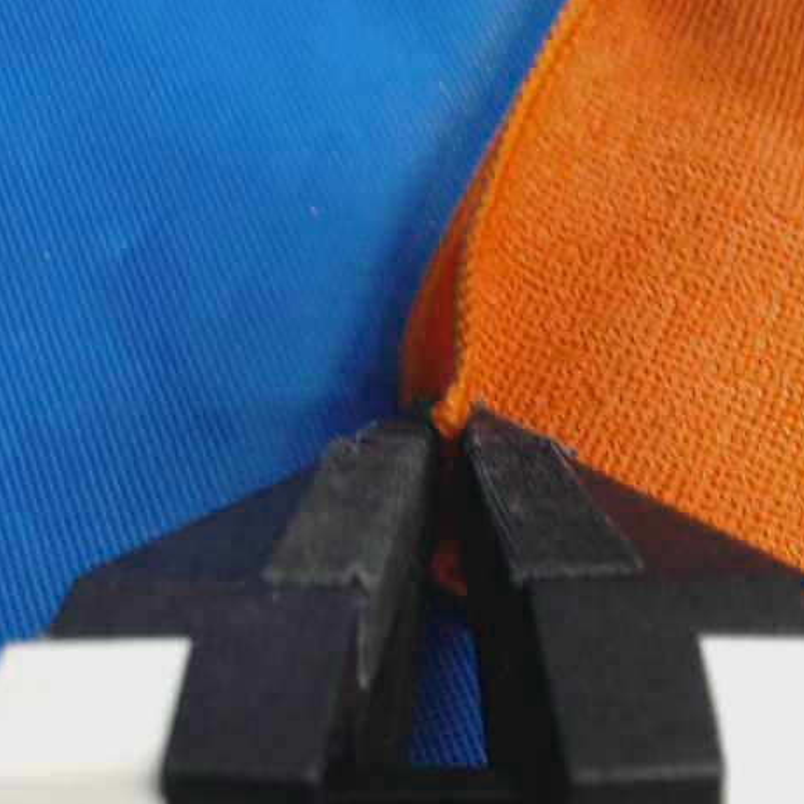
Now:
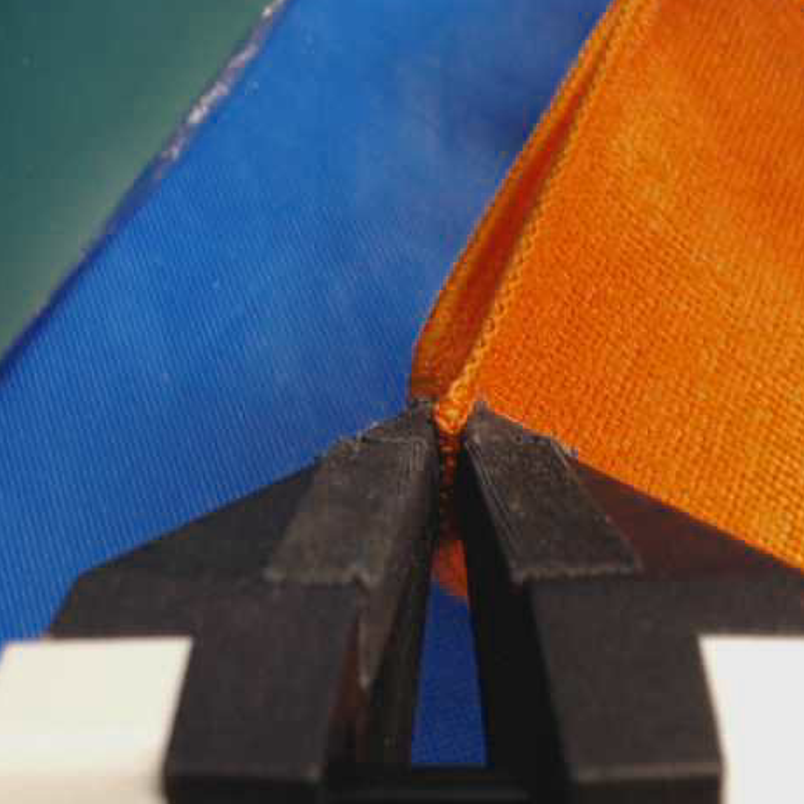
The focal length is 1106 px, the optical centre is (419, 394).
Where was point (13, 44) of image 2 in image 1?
out of view
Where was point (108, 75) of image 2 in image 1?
out of view
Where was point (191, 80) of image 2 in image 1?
out of view
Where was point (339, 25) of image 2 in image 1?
out of view
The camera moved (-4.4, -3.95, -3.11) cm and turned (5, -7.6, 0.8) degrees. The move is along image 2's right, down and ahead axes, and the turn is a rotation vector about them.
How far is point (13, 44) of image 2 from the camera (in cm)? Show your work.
Same point in image 1: out of view, so can't triangulate
Estimated depth ~ 27.2 cm
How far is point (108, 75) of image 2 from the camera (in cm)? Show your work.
Same point in image 1: out of view, so can't triangulate
Estimated depth ~ 26.6 cm
